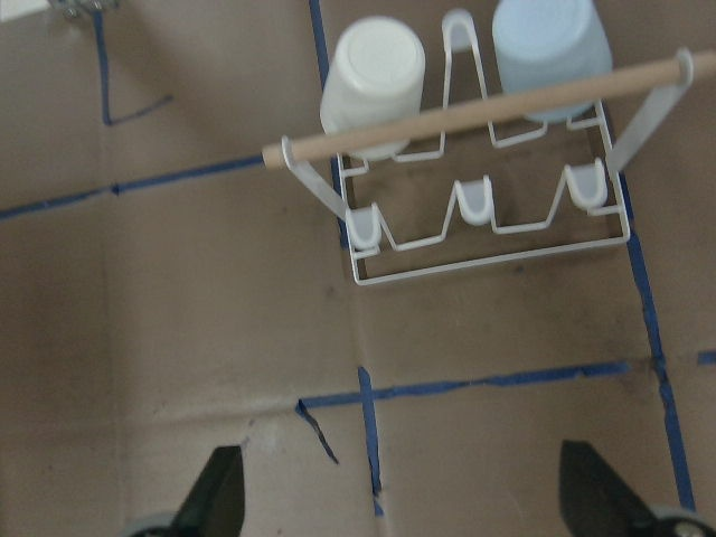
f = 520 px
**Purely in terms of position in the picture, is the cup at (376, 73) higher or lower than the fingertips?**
higher

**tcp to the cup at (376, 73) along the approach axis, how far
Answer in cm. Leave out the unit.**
20.8

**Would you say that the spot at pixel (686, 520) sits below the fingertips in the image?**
yes

